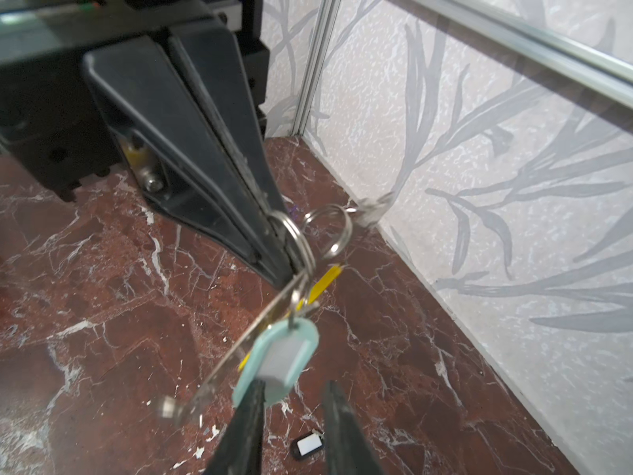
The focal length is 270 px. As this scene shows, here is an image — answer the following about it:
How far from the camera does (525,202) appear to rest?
46.8cm

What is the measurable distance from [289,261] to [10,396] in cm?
41.8

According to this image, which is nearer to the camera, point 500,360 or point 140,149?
point 140,149

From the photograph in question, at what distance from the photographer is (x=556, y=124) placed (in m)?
0.42

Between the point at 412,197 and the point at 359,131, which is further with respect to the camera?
the point at 359,131

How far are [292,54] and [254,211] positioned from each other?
78.1cm

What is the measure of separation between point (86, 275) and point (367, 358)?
1.501 feet

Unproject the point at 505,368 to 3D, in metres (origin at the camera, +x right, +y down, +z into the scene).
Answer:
(0.348, 0.228, 0.534)

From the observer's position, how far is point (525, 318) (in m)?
0.50

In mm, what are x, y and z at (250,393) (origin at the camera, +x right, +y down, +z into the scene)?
(-21, 45, 81)

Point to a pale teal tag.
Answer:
(282, 358)

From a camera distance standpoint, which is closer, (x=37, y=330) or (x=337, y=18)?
(x=37, y=330)

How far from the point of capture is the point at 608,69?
1.142 ft

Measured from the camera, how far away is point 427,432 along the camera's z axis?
1.328 ft

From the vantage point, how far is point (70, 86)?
0.07m

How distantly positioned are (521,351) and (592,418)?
4.36 inches

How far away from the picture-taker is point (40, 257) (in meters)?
0.37

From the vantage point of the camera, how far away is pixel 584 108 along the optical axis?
0.40 m
